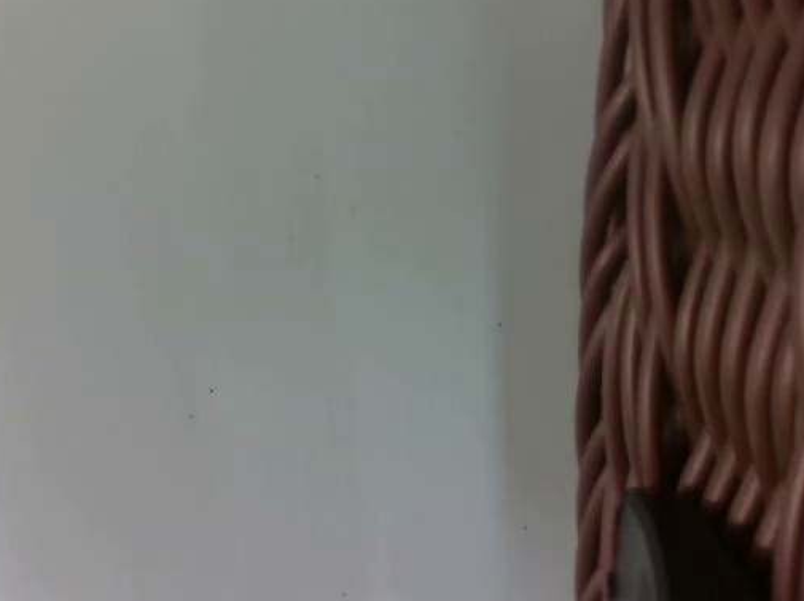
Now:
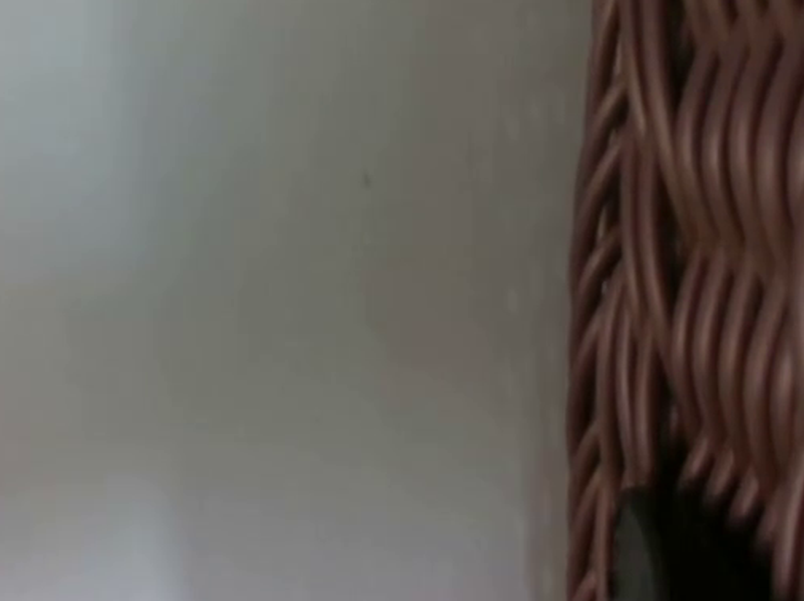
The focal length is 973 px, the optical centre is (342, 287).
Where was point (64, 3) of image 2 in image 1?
out of view
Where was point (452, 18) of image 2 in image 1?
out of view
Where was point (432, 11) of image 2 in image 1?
out of view
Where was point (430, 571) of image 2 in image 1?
[588, 103]
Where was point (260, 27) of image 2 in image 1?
out of view
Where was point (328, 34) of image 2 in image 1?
out of view
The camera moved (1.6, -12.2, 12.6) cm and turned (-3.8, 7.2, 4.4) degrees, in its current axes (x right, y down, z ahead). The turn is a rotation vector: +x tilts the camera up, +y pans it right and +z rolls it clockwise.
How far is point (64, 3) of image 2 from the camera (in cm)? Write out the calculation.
In image 1: out of view, so can't triangulate
Depth by eye ~ 12.3 cm
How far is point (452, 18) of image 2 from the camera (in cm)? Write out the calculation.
In image 1: out of view, so can't triangulate
Depth by eye ~ 15.2 cm
